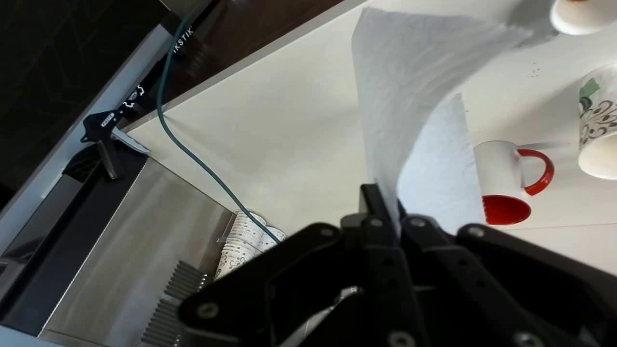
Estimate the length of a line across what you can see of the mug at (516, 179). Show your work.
True size: about 11.9 cm
Edge pixels: (510, 142), (524, 219)
Size in the image = sqrt((524 - 510)^2 + (219 - 142)^2) = 78 px
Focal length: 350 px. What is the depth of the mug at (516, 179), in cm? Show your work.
Distance = focal length * true size / size in the image = 350 * 11.9 / 78 = 53.4 cm
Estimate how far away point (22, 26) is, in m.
1.85
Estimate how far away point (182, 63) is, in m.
0.98
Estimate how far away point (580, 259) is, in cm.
78.1
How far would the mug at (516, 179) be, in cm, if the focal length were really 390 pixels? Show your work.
Distance = focal length * true size / size in the image = 390 * 11.9 / 78 = 59.5 cm
